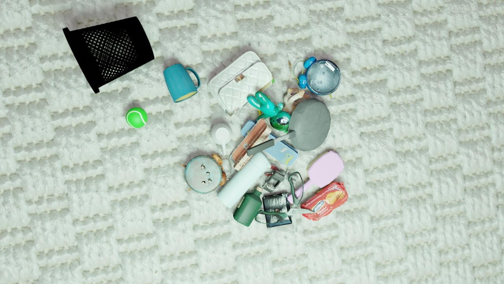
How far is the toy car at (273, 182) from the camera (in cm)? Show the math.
Edge pixels: (281, 171), (266, 190)
Real span across the view ≈ 8.2 cm
Apparent span = √((281 − 266)² + (190 − 171)²) = 24 px
Focal length ≈ 360 px
Depth = focal length × real span / apparent span = 360 × 8.2 / 24 = 123.0 cm
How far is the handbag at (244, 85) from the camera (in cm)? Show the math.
Edge pixels: (217, 100), (265, 63)
Real span across the view ≈ 19.5 cm
Apparent span = √((265 − 217)² + (100 − 63)²) = 61 px
Depth = focal length × real span / apparent span = 360 × 19.5 / 61 = 115.1 cm
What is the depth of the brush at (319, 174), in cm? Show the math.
Edge pixels: (296, 195), (340, 157)
Real span across the view ≈ 19.9 cm
Apparent span = √((340 − 296)² + (195 − 157)²) = 58 px
Depth = focal length × real span / apparent span = 360 × 19.9 / 58 = 123.5 cm
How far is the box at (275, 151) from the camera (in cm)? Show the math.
Edge pixels: (245, 124), (295, 161)
Real span across the view ≈ 20.5 cm
Apparent span = √((295 − 245)² + (161 − 124)²) = 62 px
Depth = focal length × real span / apparent span = 360 × 20.5 / 62 = 119.0 cm
